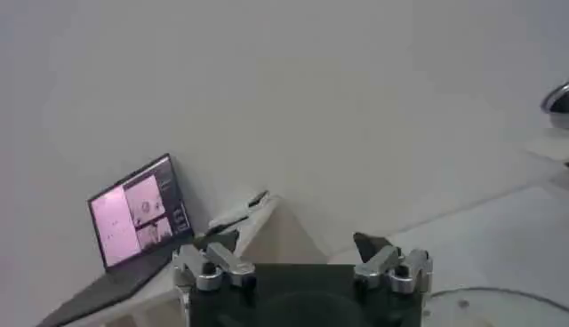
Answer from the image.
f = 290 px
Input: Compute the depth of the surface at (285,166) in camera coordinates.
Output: 29.9in.
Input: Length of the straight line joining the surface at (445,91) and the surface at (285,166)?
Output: 15.8in.
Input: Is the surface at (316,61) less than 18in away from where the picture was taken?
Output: No.
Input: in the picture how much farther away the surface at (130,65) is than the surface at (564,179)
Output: 17.9in.
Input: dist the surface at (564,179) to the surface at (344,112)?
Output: 16.2in.
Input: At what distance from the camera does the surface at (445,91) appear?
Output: 24.5in.
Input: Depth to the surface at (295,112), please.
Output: 28.4in.
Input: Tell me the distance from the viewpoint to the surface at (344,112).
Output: 27.2in.
